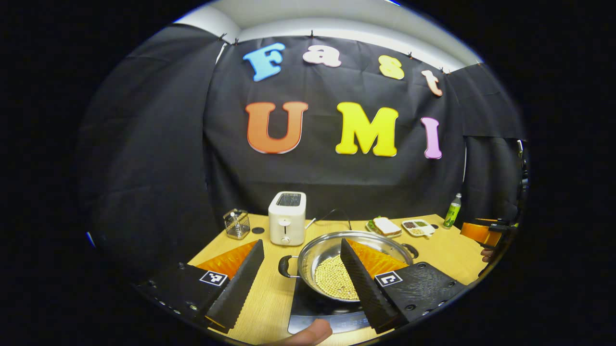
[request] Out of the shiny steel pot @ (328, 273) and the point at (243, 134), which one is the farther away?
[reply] The point at (243, 134)
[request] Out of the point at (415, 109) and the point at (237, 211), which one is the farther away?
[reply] The point at (415, 109)
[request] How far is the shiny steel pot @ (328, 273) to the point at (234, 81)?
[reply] 42.5 in
